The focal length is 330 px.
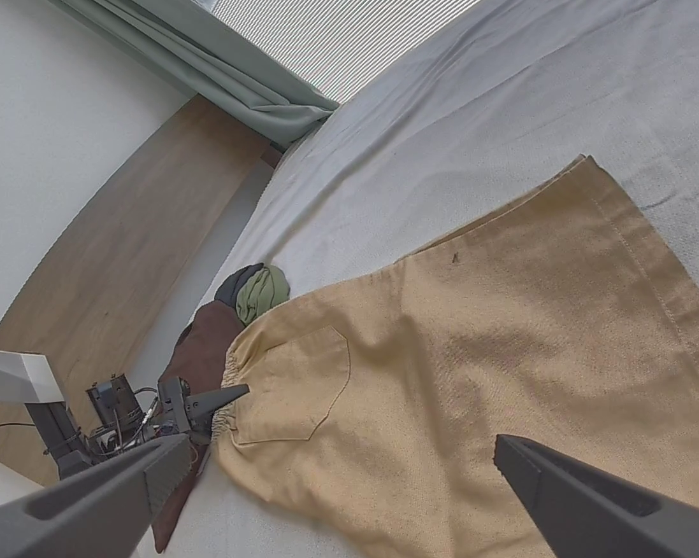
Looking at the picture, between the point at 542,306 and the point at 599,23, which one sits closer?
the point at 542,306

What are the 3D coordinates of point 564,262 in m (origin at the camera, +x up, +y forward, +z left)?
(0.010, 0.194, -0.141)

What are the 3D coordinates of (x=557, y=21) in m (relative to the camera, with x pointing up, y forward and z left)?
(0.383, 0.364, -0.315)

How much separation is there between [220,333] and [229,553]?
35.2 centimetres

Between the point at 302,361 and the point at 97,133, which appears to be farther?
the point at 97,133

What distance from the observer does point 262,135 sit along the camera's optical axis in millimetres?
1378

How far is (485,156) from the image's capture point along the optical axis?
33.2 cm

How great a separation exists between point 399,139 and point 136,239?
2.861ft

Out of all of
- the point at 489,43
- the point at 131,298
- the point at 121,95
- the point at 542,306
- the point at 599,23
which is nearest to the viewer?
the point at 542,306

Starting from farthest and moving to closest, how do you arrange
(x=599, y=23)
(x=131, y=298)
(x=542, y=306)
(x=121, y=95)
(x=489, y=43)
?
(x=121, y=95), (x=131, y=298), (x=489, y=43), (x=599, y=23), (x=542, y=306)

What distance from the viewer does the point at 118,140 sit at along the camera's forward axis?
3.224 ft

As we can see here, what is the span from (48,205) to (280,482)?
1.101m

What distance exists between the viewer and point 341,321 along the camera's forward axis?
0.318 meters

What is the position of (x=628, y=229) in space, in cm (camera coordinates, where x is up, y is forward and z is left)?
(2.9, 16.3, -16.9)

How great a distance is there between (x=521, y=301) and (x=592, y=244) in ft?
0.195

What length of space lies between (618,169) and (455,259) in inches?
5.76

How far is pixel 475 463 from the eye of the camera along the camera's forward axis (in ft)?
0.557

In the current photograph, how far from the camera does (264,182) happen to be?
1335mm

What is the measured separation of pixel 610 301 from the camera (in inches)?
6.35

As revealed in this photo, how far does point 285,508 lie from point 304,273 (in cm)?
34.3

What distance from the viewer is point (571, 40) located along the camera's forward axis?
315mm

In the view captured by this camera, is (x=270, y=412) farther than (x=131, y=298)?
No

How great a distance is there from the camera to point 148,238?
0.958 meters
